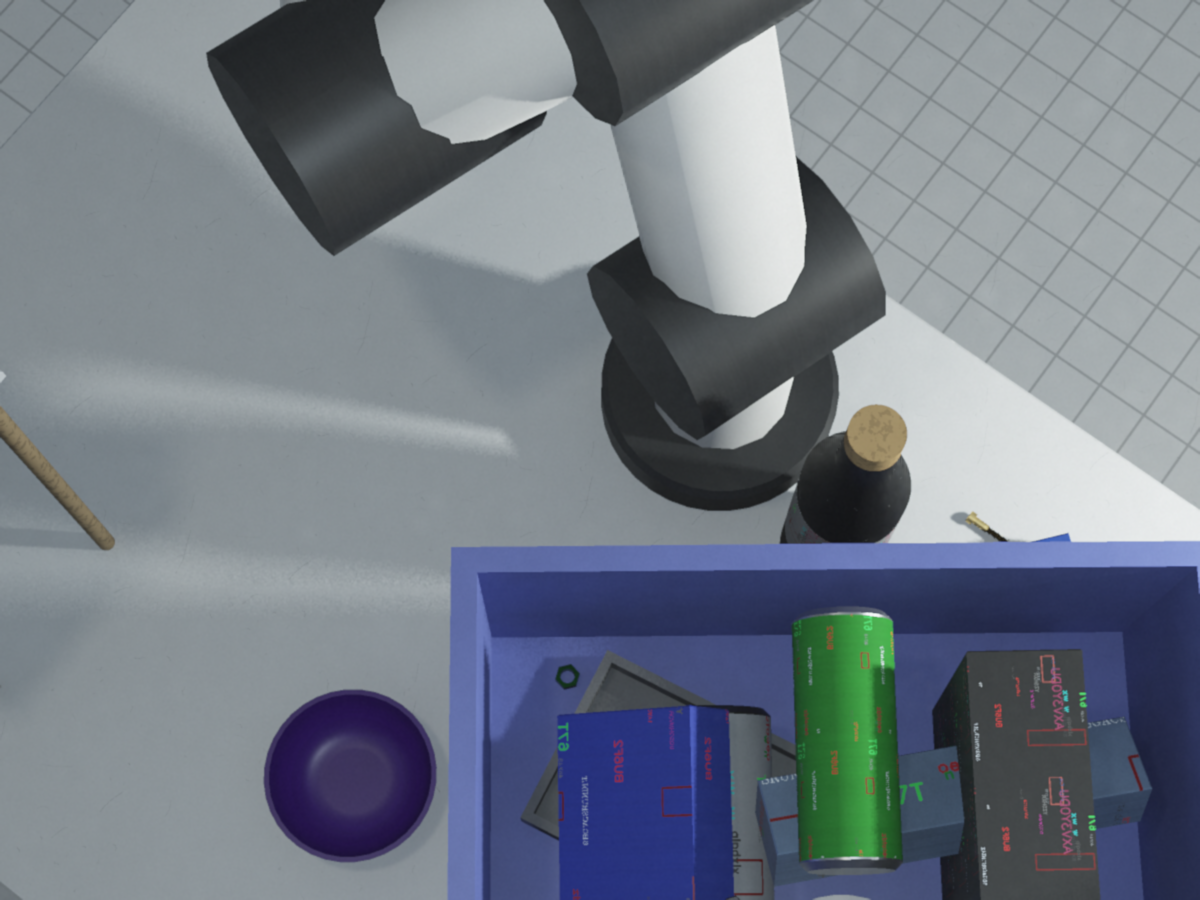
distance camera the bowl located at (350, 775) Approximately 1.26 m
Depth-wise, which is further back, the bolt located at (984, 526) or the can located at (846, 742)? The bolt
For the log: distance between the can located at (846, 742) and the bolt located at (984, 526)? Approximately 0.24 m
